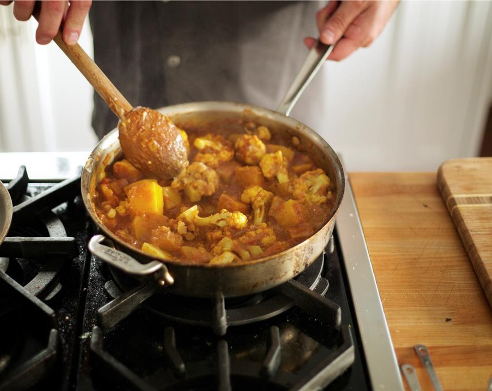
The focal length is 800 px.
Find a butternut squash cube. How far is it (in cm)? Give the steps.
Location: (145, 197)
Edges: (127, 186), (163, 208)
Size in pixels = sqrt((163 - 127)^2 + (208 - 186)^2) = 42 px
Physical size ≈ 4.3 cm
Distance = focal length * physical size / size in pixels = 800 * 4.3 / 42 = 81.9 cm
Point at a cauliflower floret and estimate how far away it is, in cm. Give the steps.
Location: (209, 221)
Edges: (176, 221), (247, 219)
Size in pixels = sqrt((247 - 176)^2 + (221 - 219)^2) = 71 px
Physical size ≈ 7.1 cm
Distance = focal length * physical size / size in pixels = 800 * 7.1 / 71 = 80.0 cm
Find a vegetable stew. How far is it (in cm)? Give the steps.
Location: (220, 197)
Edges: (96, 213), (332, 185)
Size in pixels = sqrt((332 - 96)^2 + (213 - 185)^2) = 238 px
Physical size ≈ 24.7 cm
Distance = focal length * physical size / size in pixels = 800 * 24.7 / 238 = 83.0 cm
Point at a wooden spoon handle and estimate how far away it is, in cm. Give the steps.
Location: (95, 77)
Edges: (57, 34), (127, 111)
Size in pixels = sqrt((127 - 57)^2 + (111 - 34)^2) = 104 px
Physical size ≈ 10.7 cm
Distance = focal length * physical size / size in pixels = 800 * 10.7 / 104 = 82.3 cm
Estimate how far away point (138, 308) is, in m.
0.753
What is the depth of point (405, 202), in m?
0.910
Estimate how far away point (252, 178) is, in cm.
87.8
